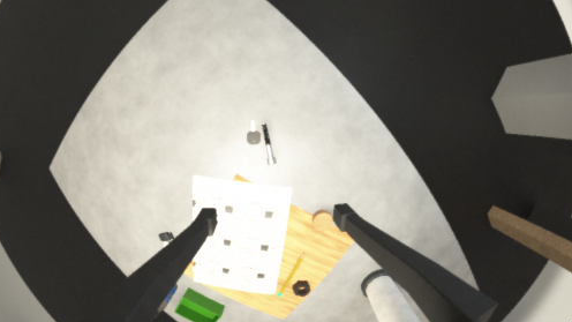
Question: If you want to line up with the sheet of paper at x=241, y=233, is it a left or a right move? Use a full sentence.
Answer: For alignment with the sheet of paper at x=241, y=233, the direction of travel is left.

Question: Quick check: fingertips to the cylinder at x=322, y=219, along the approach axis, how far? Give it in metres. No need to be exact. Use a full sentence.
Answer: The approach-axis offset between the TCP and the cylinder at x=322, y=219 is 0.28 m.

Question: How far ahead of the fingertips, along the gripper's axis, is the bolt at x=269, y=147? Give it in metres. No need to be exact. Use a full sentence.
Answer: For the fingertips to be even with the bolt at x=269, y=147, the arm must advance 0.30 m.

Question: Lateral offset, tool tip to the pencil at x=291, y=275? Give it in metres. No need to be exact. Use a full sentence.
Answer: Relative to the jaws, the side-to-side position of the pencil at x=291, y=275 is 0.06 m to the right.

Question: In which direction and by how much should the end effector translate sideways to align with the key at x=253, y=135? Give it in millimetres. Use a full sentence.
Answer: To line the gripper up with the key at x=253, y=135, it needs to move 23 mm to the left.

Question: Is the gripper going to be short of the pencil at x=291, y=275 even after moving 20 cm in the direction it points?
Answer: yes

